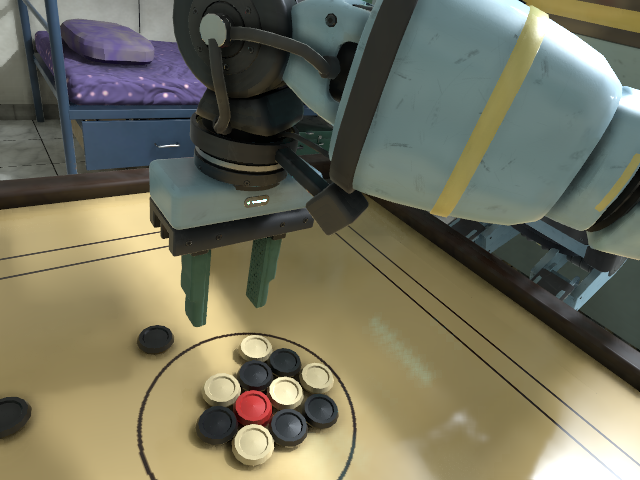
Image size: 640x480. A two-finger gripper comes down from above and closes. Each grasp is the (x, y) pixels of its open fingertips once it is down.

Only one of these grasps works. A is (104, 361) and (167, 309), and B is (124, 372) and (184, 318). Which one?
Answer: B

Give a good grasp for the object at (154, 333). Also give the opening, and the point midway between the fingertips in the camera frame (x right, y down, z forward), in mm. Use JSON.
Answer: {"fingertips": [[123, 345], [186, 339]], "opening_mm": 52, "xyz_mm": [-145, 91, 375]}

